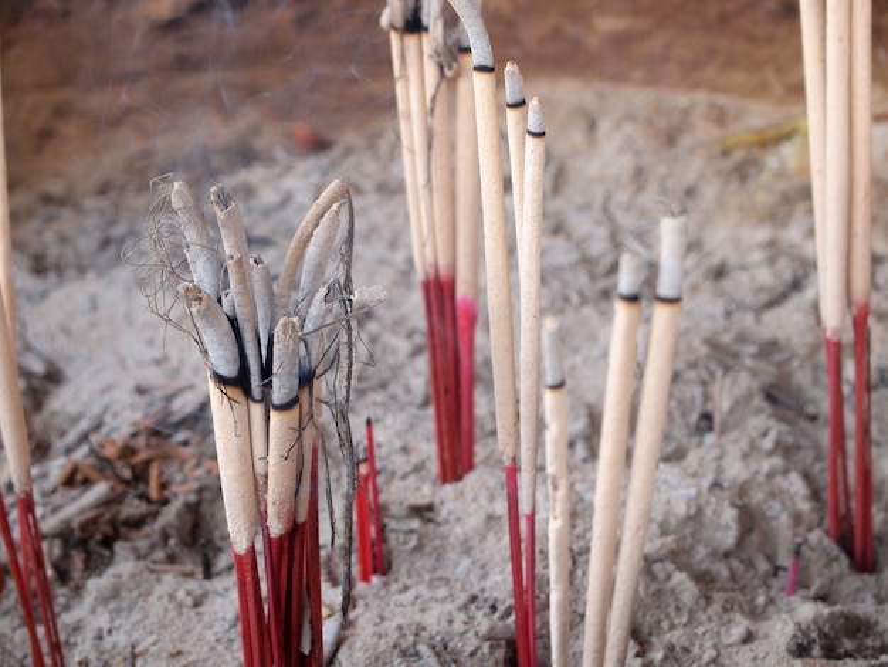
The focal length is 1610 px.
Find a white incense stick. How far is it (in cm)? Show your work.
Pixel: (532, 305)
Endpoints: (526, 513), (535, 98)
Apparent span = √((535 − 526)² + (513 − 98)²) = 415 px
Real span ≈ 8.9 cm
Distance = focal length × real span / apparent span = 1610 × 8.9 / 415 = 34.5 cm
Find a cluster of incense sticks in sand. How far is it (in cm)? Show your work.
Pixel: (369, 515)
Endpoints: (368, 419), (369, 581)
Apparent span = √((369 − 368)² + (581 − 419)²) = 162 px
Real span ≈ 4.3 cm
Distance = focal length × real span / apparent span = 1610 × 4.3 / 162 = 42.7 cm
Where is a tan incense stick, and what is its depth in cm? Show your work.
Pixel: (517, 142)
Endpoints: (512, 61), (519, 266)
Apparent span = √((519 − 512)² + (266 − 61)²) = 205 px
Real span ≈ 4.4 cm
Distance = focal length × real span / apparent span = 1610 × 4.4 / 205 = 34.6 cm
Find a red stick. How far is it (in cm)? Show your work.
Pixel: (863, 443)
Endpoints: (863, 304), (863, 571)
Apparent span = 571 − 304 = 267 px
Real span ≈ 7.2 cm
Distance = focal length × real span / apparent span = 1610 × 7.2 / 267 = 43.4 cm
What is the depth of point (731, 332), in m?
0.561
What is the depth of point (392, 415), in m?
0.524
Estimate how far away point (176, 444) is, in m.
0.508
